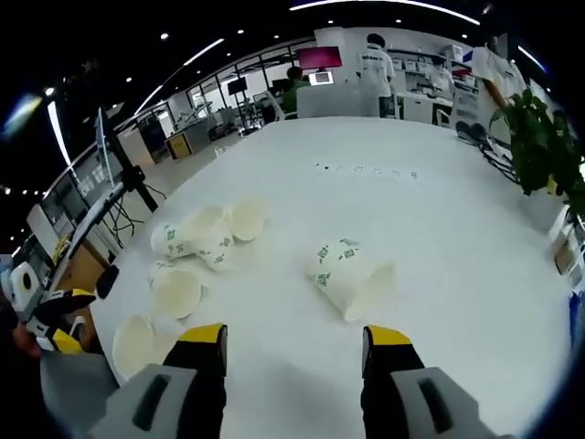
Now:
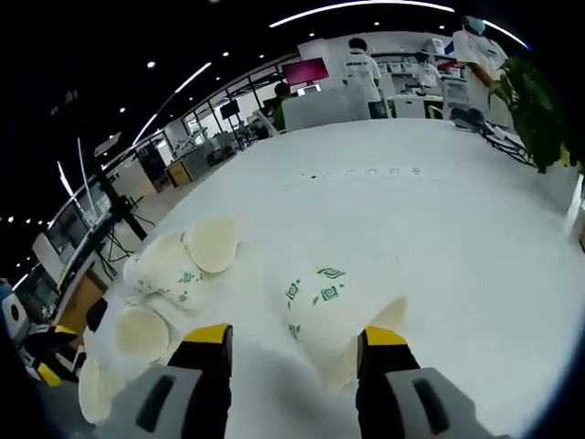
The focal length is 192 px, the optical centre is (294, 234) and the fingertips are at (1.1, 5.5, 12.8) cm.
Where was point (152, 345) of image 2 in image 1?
[185, 302]
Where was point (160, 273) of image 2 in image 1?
[205, 236]
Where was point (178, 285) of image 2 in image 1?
[219, 248]
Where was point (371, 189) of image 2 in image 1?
[377, 186]
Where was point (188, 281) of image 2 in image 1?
[227, 245]
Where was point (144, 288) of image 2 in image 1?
[173, 253]
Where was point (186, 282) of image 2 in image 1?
[225, 245]
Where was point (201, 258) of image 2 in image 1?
[237, 228]
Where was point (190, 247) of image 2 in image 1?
[230, 216]
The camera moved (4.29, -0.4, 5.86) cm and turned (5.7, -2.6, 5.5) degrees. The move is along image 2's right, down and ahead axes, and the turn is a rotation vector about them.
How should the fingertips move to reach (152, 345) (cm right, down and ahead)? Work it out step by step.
Match in image 1: (185, 302)
Lens distortion: too large to triangulate
Estimated depth ~ 15.4 cm
Right of the camera ~ -17.0 cm
Down from the camera ~ 13.2 cm
From the fingertips = (right, down, depth) - fingertips = (-17.0, 13.2, 15.4) - (1.1, 5.5, 12.8) = (-18.1, 7.7, 2.6) cm
Would the fingertips close on that exact spot? no
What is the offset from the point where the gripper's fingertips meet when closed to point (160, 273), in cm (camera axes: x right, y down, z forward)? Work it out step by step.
Match in image 1: (205, 236)
Lens distortion: too large to triangulate
Estimated depth ~ 16.5 cm
Right of the camera ~ -14.2 cm
Down from the camera ~ 4.0 cm
From the fingertips = (right, down, depth) - fingertips = (-14.2, 4.0, 16.5) - (1.1, 5.5, 12.8) = (-15.3, -1.5, 3.7) cm
Would the fingertips close on that exact spot? no
